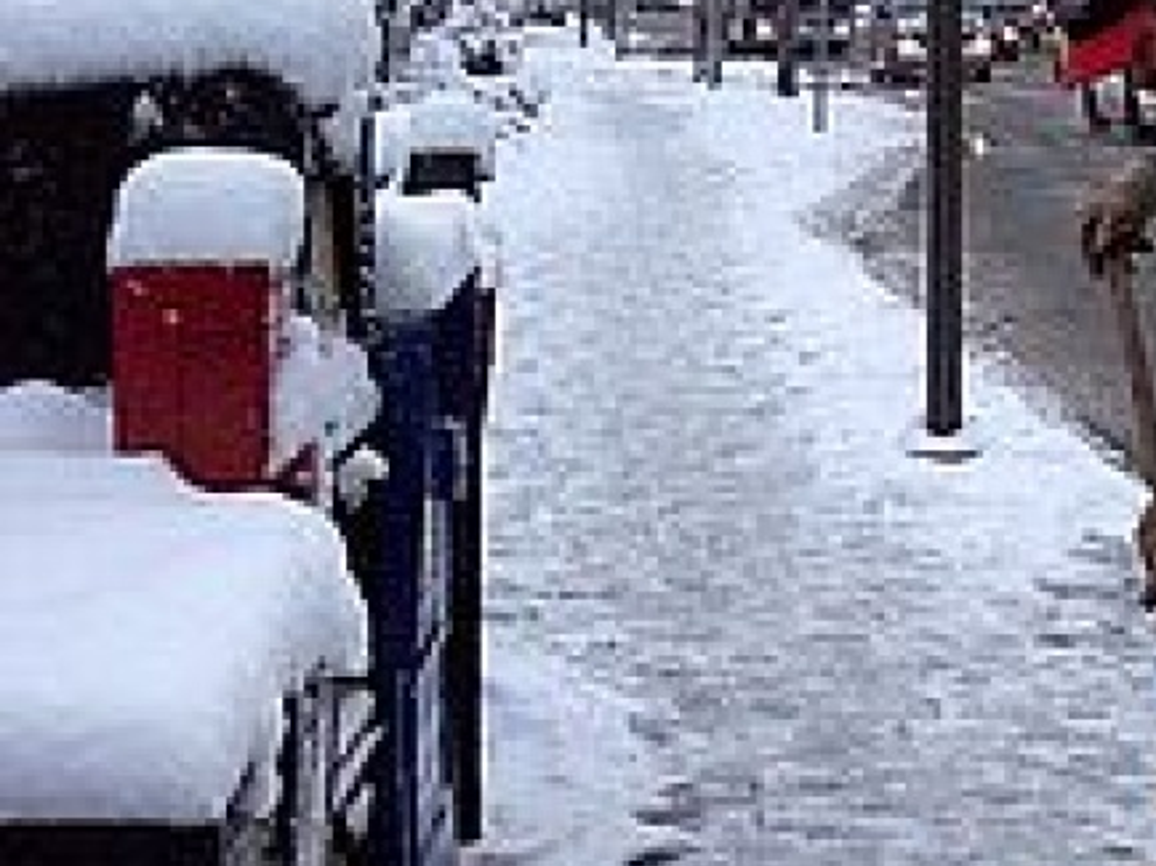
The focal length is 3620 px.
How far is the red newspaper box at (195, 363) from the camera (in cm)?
384.2
